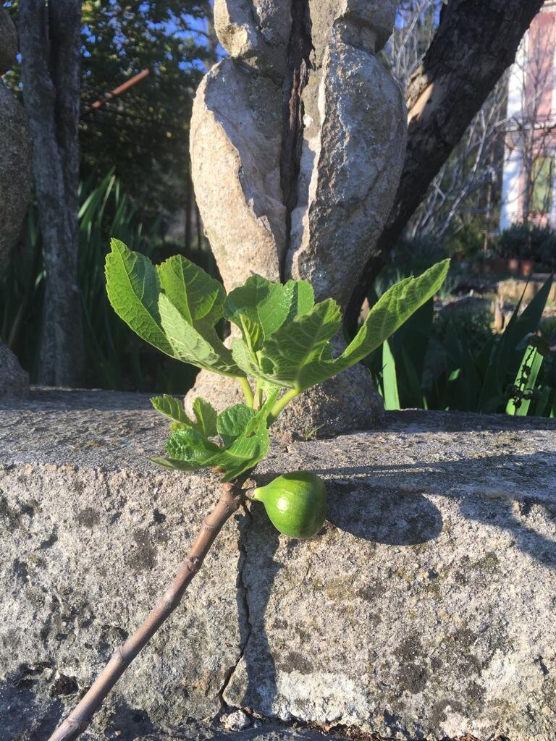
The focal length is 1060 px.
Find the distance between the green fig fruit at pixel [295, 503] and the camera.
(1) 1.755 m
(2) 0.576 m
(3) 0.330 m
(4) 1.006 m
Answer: (2)
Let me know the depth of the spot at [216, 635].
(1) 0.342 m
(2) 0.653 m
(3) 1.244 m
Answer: (2)
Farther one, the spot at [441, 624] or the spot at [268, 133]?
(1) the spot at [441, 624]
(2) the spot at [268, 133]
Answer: (2)
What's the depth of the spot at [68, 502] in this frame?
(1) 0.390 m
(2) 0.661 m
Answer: (2)
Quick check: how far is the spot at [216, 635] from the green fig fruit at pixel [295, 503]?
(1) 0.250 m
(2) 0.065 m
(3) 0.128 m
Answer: (3)
